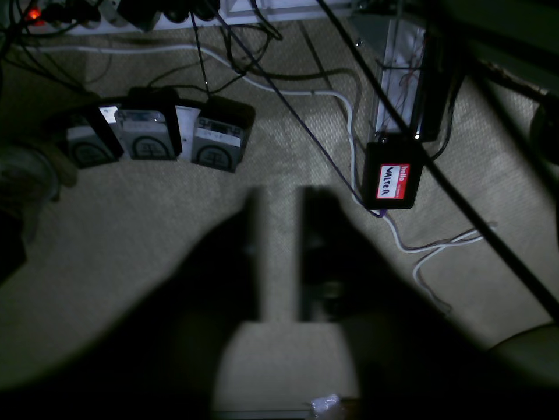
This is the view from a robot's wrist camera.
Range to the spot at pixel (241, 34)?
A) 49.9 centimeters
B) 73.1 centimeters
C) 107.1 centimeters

A

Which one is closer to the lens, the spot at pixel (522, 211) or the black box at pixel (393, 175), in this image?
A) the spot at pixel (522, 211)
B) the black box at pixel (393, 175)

B

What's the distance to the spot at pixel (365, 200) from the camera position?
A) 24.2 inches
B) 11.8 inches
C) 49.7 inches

A

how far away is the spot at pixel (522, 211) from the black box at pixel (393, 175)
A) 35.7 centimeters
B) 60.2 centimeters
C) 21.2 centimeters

A

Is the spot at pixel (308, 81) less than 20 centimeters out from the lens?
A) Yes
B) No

B

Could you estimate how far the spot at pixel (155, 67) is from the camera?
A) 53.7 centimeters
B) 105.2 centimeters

A

